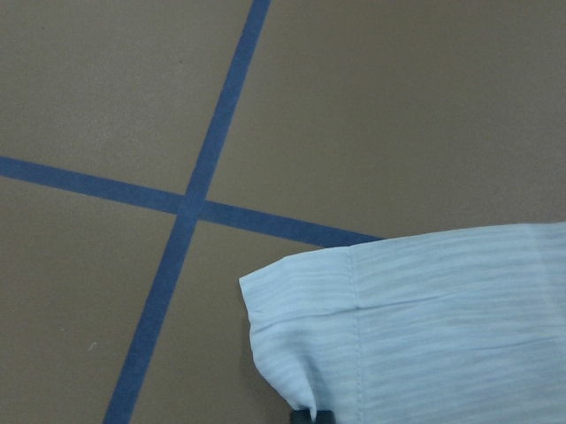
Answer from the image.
In this image, the depth of the spot at <377, 55> is roughly 224 mm.
Seen from the camera, the spot at <542, 314> lies at a depth of 171 mm.
The distance of the spot at <557, 326> from the spot at <310, 179> is about 122 mm.
From the viewpoint of this photo, the spot at <3, 227> is 192 mm away.
The camera sees the spot at <557, 326> at a depth of 169 mm.
The distance between the lens and the spot at <310, 179> is 198 mm.
Given the spot at <268, 122> and the spot at <551, 314>, the farther one from the lens is the spot at <268, 122>.
